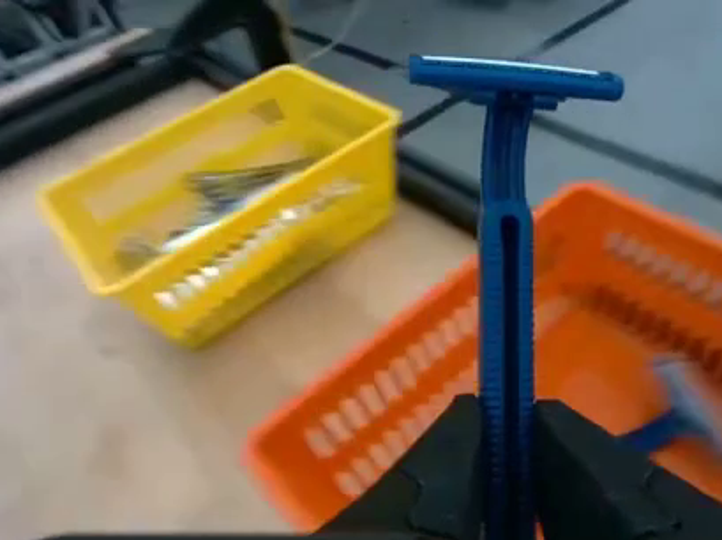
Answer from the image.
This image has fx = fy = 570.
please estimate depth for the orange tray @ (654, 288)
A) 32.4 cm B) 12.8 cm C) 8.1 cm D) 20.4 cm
D) 20.4 cm
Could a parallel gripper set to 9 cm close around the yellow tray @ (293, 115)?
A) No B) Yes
A) No
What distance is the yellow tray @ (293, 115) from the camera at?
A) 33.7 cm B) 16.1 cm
A) 33.7 cm
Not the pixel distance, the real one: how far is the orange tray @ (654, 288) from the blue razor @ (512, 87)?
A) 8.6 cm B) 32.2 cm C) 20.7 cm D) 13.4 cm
D) 13.4 cm
